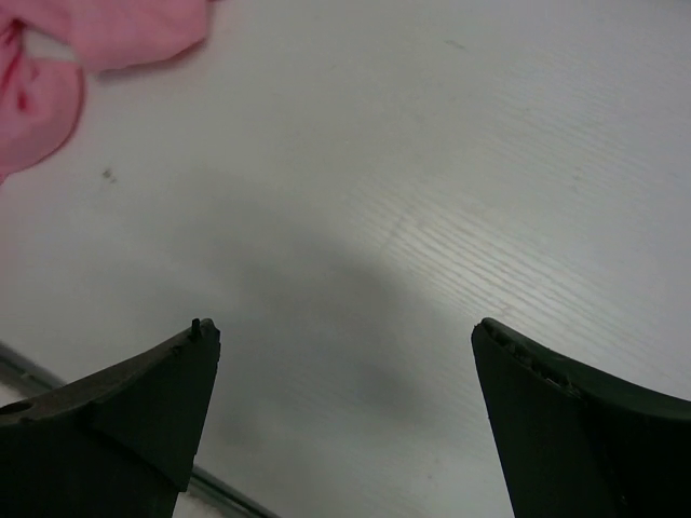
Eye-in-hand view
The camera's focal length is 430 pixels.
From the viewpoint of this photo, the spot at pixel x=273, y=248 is 0.227 meters away.
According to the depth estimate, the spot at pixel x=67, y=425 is 0.068 meters from the camera.
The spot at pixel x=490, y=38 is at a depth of 0.219 meters.
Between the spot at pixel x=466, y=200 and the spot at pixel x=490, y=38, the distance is 0.085 meters.
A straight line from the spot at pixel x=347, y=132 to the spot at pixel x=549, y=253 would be 0.122 meters long.
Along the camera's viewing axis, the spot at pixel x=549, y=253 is 0.216 meters out.
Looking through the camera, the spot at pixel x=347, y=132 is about 0.224 meters away.
